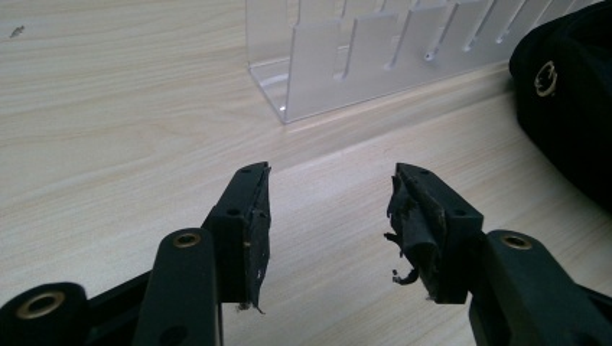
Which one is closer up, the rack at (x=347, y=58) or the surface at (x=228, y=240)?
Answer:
surface at (x=228, y=240)
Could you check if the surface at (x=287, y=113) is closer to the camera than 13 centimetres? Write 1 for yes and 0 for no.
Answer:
0
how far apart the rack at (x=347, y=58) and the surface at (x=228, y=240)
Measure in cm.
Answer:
14.6
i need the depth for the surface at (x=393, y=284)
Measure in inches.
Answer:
6.1
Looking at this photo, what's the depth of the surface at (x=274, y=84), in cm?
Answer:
23.1
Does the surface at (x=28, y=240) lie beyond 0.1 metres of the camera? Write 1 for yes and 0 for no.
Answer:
1
